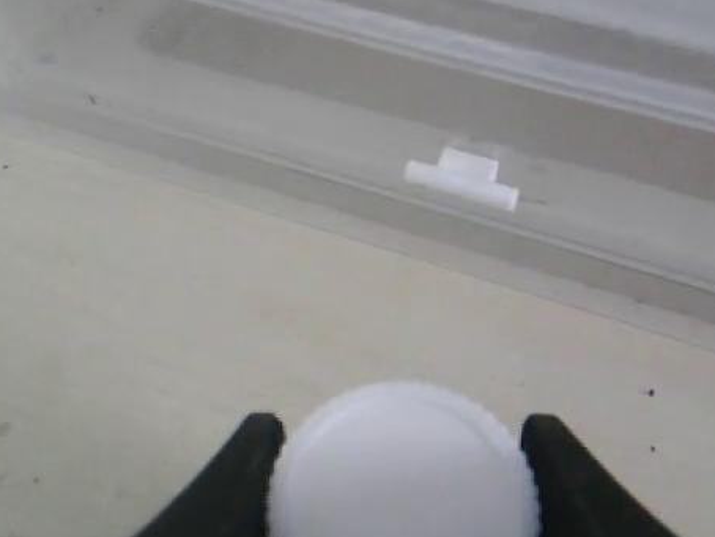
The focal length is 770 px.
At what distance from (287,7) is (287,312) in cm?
8.3

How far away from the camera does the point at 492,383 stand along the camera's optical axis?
20.6cm

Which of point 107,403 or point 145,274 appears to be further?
point 145,274

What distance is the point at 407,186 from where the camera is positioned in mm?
234

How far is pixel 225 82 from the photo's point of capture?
262 millimetres

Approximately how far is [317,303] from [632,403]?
0.298 ft

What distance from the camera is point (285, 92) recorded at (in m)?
0.258

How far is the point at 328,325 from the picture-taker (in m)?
0.220

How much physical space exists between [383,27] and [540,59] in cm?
3.7

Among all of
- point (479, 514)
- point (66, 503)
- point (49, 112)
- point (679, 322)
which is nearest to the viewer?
point (479, 514)

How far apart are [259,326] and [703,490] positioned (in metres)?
0.123

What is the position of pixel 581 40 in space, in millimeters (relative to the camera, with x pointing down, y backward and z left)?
(-50, -169, -49)

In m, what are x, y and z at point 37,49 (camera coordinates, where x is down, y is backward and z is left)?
(-0.073, -0.268, 0.106)

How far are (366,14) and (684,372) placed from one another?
125 millimetres

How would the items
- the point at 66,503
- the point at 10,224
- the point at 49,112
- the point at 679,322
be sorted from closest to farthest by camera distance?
the point at 66,503
the point at 679,322
the point at 10,224
the point at 49,112

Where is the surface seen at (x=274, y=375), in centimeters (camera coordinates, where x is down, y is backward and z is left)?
(2.9, -21.1, 2.2)

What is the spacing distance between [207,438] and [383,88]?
4.86 inches

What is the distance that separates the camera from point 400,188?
236 mm

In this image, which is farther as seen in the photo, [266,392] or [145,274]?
[145,274]

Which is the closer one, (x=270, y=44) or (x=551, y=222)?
(x=551, y=222)

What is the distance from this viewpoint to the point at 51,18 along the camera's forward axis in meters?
0.267

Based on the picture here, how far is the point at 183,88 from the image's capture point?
10.38 inches

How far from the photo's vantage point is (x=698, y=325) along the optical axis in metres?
0.214
